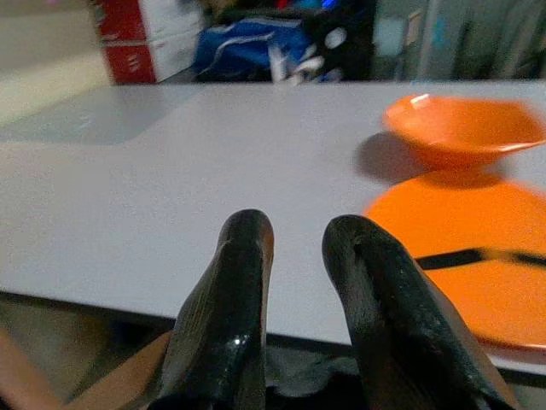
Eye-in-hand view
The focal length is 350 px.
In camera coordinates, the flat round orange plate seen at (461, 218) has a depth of thirteen inches.
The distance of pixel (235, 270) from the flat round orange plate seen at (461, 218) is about thirteen inches.
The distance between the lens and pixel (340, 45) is forty inches.
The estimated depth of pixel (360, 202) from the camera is fifteen inches.
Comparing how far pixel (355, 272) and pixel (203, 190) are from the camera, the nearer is pixel (355, 272).
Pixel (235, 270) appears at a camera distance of three inches.
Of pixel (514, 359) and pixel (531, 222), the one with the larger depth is pixel (531, 222).
